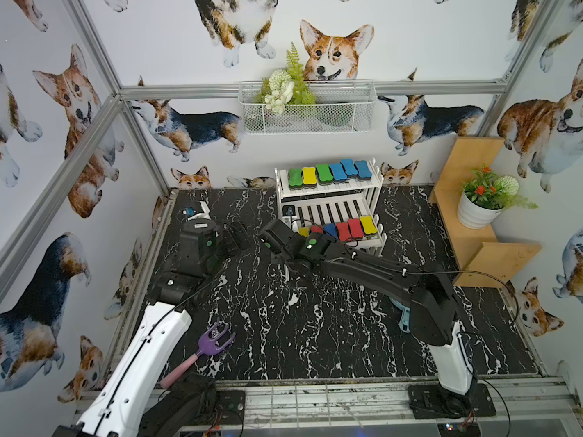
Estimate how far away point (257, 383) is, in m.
0.800
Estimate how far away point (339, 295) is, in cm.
94.8
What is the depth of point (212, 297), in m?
0.948
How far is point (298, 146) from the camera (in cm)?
113.6
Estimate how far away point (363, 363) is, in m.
0.821
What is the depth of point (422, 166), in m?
1.226
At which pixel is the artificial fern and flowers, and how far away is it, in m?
(282, 89), 0.807 m
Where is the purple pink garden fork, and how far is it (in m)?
(208, 344), 0.852 m
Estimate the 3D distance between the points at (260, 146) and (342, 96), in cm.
35.7
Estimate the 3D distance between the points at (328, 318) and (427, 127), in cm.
73.6
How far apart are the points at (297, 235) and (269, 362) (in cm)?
39.3
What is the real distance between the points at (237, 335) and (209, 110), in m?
0.714
